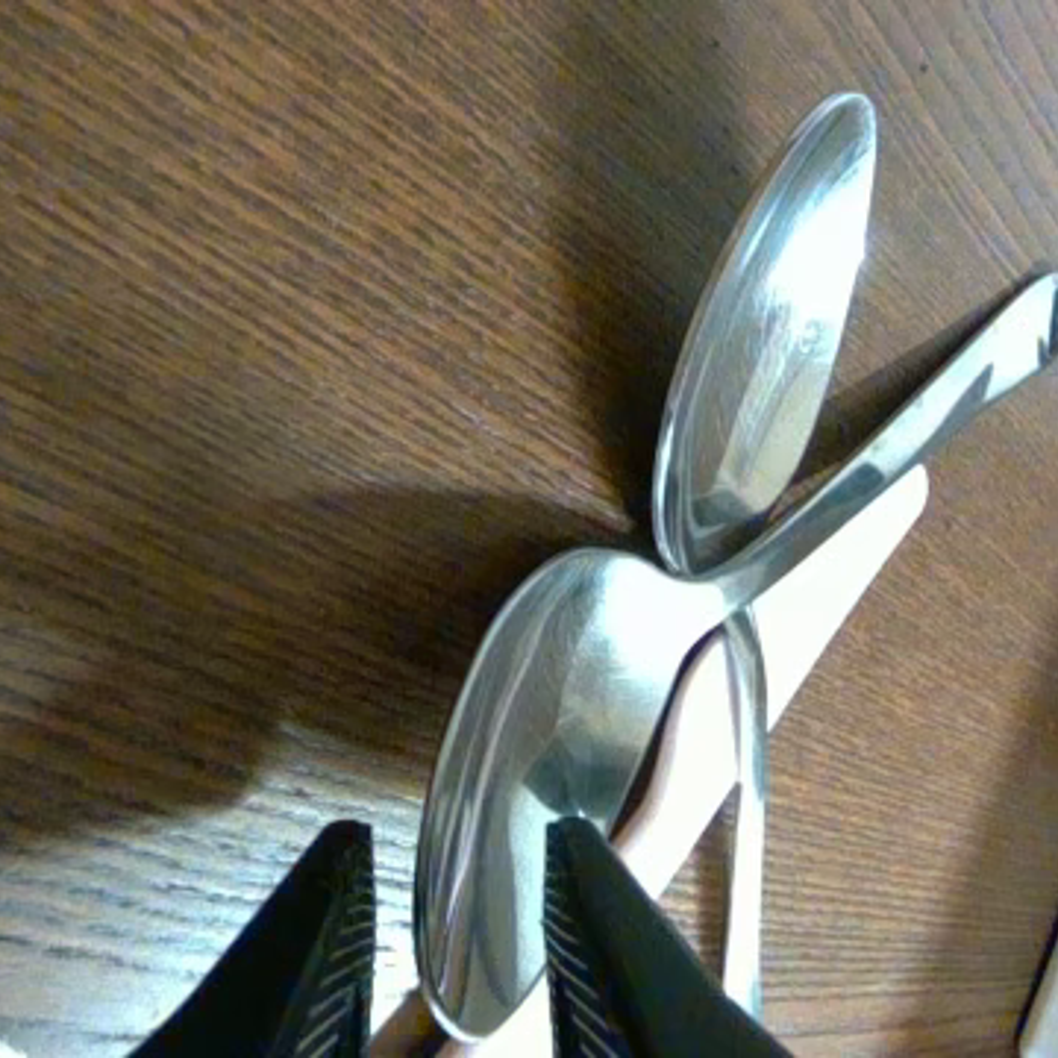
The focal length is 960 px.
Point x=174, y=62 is 0mm above the table.
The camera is 90mm above the table.
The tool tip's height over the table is 20mm.
